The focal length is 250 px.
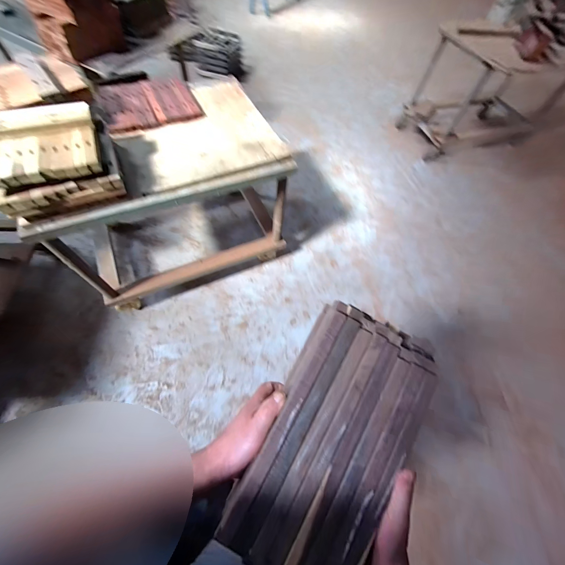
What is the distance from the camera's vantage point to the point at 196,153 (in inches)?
39.61

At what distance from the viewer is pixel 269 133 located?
1.101 meters

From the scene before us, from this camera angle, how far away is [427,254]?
1.831m

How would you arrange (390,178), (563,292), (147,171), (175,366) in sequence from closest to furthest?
(147,171) → (175,366) → (563,292) → (390,178)

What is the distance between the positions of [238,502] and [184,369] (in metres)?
1.118

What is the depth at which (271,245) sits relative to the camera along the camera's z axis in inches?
58.97

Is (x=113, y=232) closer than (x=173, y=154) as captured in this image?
No

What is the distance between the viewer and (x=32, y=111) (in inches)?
30.00

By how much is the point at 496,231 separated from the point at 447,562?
6.334 ft

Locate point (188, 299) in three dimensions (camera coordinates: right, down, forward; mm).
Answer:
(-549, 96, 1474)

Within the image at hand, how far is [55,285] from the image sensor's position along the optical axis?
1.321m

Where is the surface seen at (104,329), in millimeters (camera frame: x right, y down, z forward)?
(-939, 247, 1337)

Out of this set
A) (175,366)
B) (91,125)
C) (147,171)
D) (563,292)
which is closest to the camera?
(91,125)

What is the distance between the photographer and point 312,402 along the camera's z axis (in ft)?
1.029

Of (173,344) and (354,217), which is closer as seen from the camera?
(173,344)

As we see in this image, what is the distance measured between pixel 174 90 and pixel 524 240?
2.307 meters

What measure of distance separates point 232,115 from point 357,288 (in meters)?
1.143

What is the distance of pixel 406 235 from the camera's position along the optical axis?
1902mm

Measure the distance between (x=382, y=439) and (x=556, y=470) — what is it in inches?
61.05

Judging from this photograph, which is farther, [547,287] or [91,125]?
[547,287]

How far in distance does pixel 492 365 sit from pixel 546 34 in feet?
6.715

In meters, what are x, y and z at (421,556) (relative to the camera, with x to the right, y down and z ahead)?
(0.553, 1.094, 1.008)

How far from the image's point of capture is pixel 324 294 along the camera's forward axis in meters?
1.527
